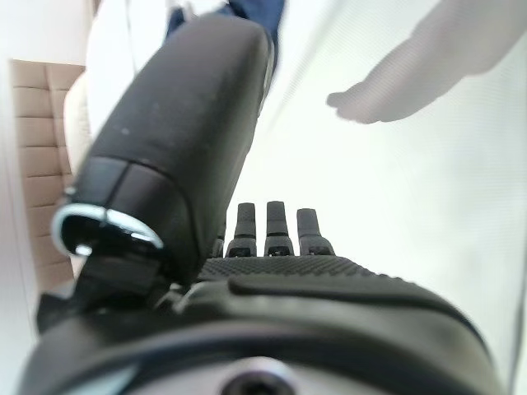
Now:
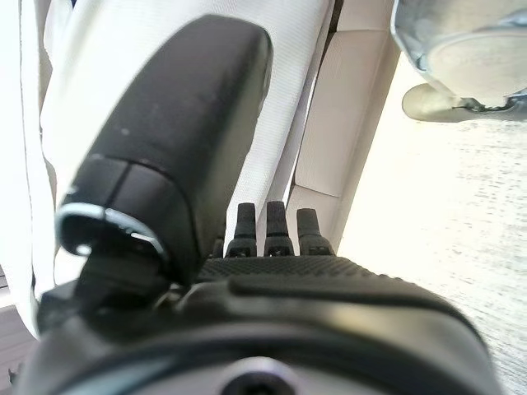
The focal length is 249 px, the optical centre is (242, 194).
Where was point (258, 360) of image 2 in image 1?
moved
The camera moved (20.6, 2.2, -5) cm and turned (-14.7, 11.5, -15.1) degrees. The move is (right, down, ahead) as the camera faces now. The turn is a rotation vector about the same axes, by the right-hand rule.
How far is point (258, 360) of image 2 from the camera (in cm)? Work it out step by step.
Same point in image 1: it moved, so can't triangulate
Estimated depth ≈ 4.7 cm
